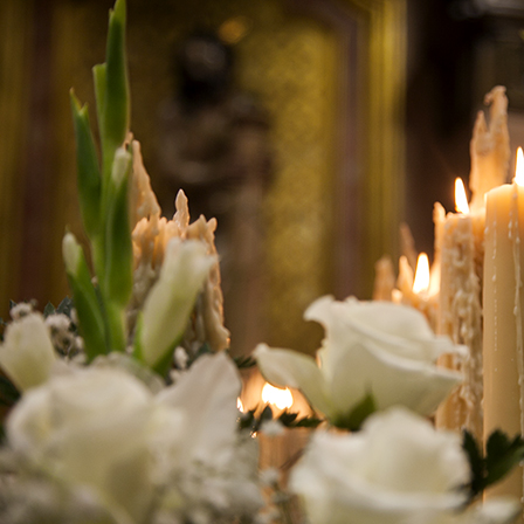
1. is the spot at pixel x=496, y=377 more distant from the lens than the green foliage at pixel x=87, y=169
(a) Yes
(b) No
a
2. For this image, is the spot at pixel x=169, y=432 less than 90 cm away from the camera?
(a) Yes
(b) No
a
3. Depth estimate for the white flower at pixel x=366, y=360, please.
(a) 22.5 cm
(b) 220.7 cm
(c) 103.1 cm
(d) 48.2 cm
d
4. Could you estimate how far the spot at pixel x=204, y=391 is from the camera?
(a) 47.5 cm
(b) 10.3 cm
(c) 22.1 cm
a
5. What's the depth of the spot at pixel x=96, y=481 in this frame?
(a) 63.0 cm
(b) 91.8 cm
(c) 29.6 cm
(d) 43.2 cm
d
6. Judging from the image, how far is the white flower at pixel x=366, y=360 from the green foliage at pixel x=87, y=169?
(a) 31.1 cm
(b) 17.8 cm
b
